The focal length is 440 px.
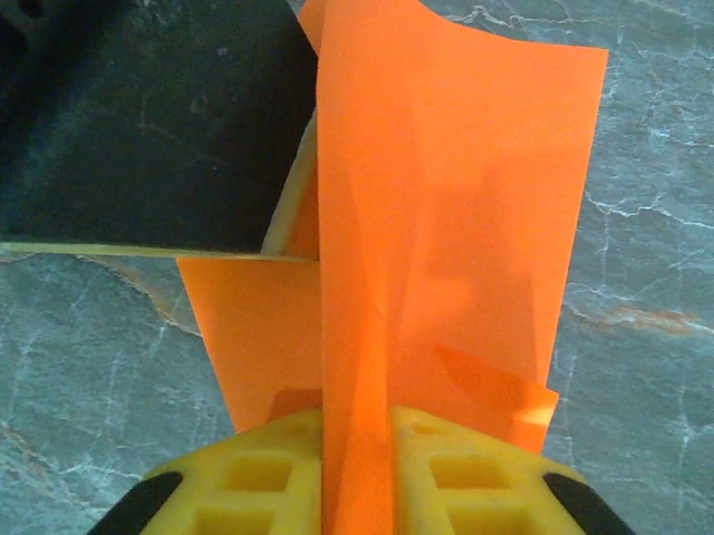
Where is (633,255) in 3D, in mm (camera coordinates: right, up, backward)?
(71, 2, -112)

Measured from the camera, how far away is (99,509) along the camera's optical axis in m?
0.090

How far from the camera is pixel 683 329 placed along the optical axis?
0.348 feet

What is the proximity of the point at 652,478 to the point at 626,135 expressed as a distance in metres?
0.091

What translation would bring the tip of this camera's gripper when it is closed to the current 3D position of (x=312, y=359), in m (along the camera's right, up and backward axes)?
(-0.011, 0.013, -0.006)

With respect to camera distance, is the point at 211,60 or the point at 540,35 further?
the point at 540,35

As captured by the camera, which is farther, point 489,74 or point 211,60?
point 489,74

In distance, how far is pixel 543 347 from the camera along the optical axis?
0.102 metres

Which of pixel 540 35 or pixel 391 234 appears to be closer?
pixel 391 234

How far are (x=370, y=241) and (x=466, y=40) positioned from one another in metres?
0.070

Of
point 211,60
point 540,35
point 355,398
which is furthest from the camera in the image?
point 540,35

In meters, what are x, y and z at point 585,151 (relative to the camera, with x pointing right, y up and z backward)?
(0.062, 0.031, -0.121)

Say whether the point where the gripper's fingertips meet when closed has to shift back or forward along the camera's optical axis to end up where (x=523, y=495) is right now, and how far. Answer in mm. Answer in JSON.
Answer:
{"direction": "back", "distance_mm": 34}

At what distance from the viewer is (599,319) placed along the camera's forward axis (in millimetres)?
106

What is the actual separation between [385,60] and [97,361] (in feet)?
0.339

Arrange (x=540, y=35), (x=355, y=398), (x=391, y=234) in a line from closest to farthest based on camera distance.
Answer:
(x=355, y=398) < (x=391, y=234) < (x=540, y=35)

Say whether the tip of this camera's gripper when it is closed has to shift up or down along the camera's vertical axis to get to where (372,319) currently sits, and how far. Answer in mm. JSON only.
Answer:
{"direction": "up", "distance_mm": 23}

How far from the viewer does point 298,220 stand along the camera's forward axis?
0.076 m

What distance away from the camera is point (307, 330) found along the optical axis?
0.101 m

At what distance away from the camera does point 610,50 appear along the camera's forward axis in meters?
0.136

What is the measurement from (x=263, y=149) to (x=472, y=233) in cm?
6.0

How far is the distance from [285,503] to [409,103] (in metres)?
0.098

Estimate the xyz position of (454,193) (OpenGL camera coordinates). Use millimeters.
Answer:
(24, 18, -111)

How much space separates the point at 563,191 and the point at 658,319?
3.9 cm

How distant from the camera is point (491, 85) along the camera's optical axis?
4.79 inches

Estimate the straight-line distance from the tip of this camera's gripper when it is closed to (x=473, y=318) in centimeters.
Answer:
3.6

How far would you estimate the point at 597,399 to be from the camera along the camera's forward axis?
10.0 centimetres
